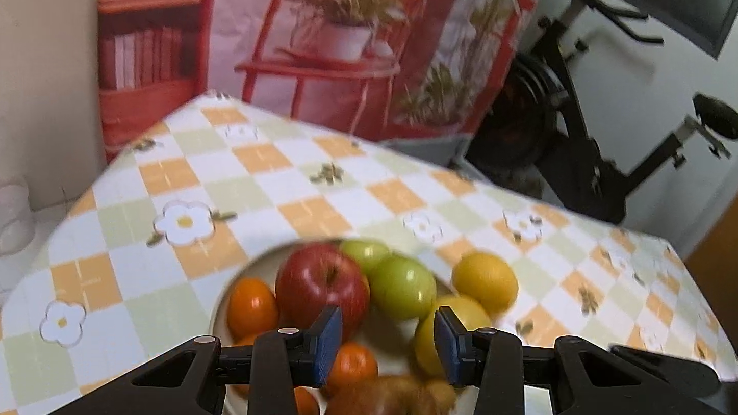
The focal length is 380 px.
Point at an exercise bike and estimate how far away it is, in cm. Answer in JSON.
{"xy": [518, 133], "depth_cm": 138.7}
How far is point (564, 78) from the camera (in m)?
1.201
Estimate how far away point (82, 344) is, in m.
0.189
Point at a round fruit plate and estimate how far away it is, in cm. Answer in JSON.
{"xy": [388, 338], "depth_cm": 27.9}
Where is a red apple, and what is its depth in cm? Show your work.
Location: (317, 276)
Edge pixels: (277, 275), (369, 301)
Size in the image = √((369 - 277)² + (301 - 275)²) = 96 px
Actual size ≈ 6.0 cm
Distance from the camera = focal length · actual size / size in the image = 380 · 6.0 / 96 = 23.8 cm
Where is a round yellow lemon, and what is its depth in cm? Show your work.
Location: (482, 276)
Edge pixels: (459, 260), (515, 300)
Size in the image = √((515 - 459)² + (300 - 260)²) = 69 px
Actual size ≈ 5.8 cm
Distance from the camera = focal length · actual size / size in the image = 380 · 5.8 / 69 = 31.9 cm
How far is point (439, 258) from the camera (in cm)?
37.5
